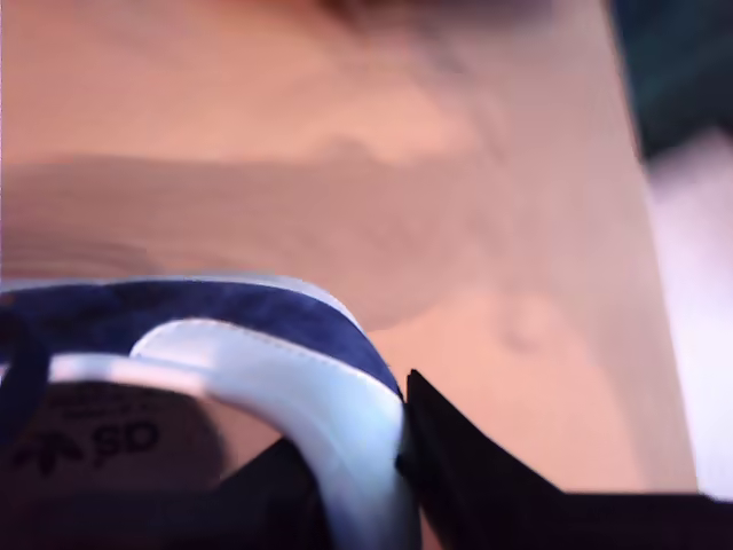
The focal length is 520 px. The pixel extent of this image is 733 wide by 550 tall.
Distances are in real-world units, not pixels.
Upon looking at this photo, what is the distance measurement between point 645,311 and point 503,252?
85mm

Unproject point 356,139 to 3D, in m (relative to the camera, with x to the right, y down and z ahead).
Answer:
(-0.009, -0.071, 0.271)

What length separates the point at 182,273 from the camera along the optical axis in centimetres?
26.4

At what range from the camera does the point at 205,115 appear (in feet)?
0.86

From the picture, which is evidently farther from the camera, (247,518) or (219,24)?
(219,24)

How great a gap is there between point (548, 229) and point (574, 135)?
0.172 ft

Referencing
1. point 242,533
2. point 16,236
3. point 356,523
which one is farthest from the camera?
point 16,236

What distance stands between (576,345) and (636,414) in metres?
0.05

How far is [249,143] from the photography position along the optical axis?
266 millimetres

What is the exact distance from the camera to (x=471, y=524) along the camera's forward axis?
0.07 m

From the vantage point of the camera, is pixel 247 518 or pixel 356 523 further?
pixel 356 523

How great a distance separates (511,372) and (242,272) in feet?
0.50

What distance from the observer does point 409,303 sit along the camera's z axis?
10.84 inches

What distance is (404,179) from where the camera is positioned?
0.27 m

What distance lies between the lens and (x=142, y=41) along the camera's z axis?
10.19 inches

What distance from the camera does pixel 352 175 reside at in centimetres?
27.1

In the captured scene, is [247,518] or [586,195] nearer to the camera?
[247,518]

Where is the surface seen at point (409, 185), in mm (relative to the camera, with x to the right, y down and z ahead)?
(19, -47, 274)

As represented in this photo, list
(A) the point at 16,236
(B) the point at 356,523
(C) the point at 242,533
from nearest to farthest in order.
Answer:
1. (C) the point at 242,533
2. (B) the point at 356,523
3. (A) the point at 16,236

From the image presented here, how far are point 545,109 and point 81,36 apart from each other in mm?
238

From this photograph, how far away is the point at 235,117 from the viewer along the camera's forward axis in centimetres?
26.5

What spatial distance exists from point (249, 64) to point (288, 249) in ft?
0.31

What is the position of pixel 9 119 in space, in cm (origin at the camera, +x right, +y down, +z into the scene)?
(-17.7, -7.6, 25.4)
